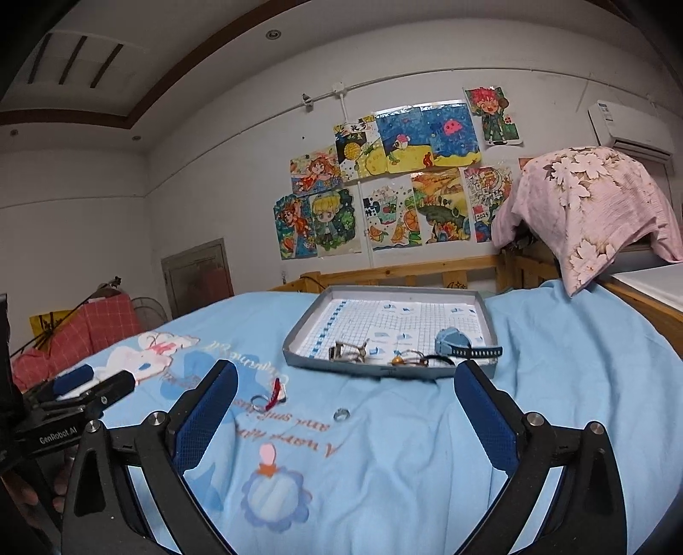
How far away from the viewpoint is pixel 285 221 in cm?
147.7

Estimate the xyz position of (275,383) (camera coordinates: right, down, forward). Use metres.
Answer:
(-0.107, 0.147, 0.382)

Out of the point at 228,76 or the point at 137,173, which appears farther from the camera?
the point at 137,173

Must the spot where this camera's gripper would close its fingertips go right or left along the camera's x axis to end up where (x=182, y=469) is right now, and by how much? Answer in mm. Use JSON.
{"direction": "left", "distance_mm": 50}

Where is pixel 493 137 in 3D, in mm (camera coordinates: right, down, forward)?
(744, -754, 994)

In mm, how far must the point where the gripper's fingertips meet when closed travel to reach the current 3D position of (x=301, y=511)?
136

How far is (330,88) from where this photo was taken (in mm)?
1209

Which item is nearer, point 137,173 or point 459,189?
point 459,189

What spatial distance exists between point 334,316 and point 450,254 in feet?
2.899

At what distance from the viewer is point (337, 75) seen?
1174 mm

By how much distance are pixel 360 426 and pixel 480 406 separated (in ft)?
0.714

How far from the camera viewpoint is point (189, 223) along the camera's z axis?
5.837 feet

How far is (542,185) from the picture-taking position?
1.627ft

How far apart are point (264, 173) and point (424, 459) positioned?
1633mm

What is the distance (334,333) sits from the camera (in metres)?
0.493

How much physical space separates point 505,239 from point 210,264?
72.82 inches

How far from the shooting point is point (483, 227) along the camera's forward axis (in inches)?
44.22

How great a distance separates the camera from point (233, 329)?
499 millimetres

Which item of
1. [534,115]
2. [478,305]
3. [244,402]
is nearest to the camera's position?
[244,402]

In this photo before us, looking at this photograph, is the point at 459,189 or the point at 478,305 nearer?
the point at 478,305

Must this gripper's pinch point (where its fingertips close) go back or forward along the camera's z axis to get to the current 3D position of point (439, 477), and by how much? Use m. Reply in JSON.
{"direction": "forward", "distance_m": 0.040}

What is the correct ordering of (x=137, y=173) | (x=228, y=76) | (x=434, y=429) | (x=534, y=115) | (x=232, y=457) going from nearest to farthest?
(x=232, y=457), (x=434, y=429), (x=534, y=115), (x=228, y=76), (x=137, y=173)

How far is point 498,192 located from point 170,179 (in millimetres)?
2438

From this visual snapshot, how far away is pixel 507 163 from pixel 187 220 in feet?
7.203

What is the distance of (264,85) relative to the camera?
52.45 inches

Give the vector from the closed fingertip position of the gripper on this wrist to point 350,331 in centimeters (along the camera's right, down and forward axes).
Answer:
(1.1, 4.3, 36.2)

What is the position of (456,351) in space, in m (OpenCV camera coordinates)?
(0.162, 0.091, 0.348)
